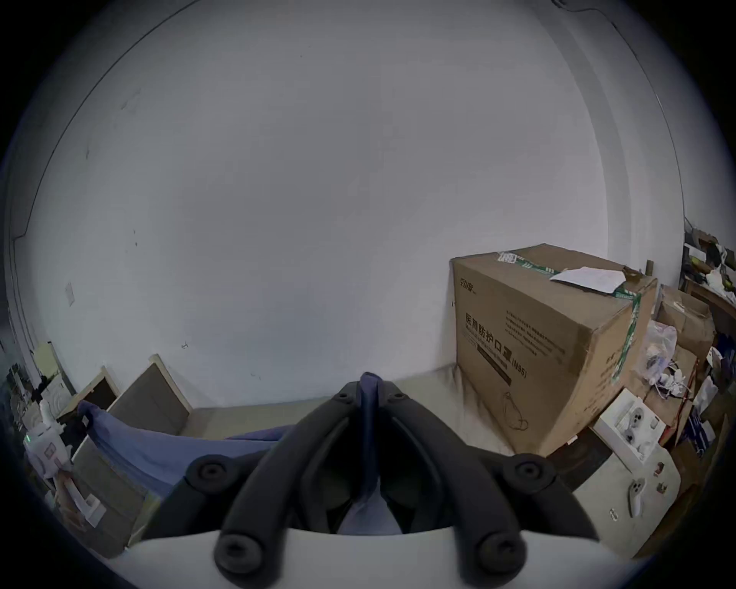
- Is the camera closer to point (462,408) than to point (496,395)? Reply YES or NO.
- NO
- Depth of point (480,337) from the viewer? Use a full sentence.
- Along the camera's viewing axis, point (480,337) is 679 mm out.
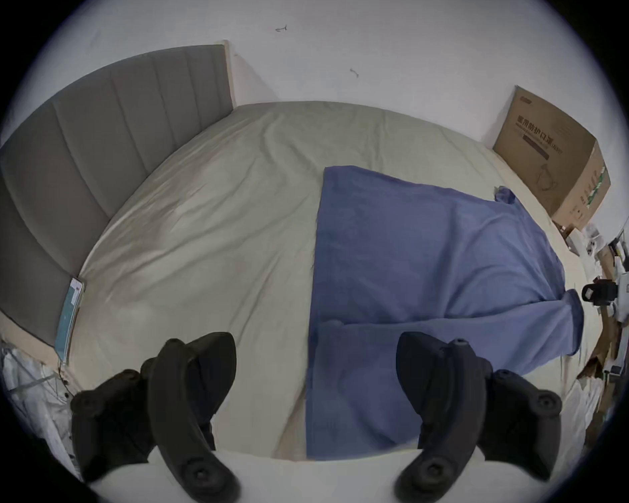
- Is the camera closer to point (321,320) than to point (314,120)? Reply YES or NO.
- YES
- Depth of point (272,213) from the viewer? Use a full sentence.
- Along the camera's viewing axis, point (272,213) is 253 mm out.
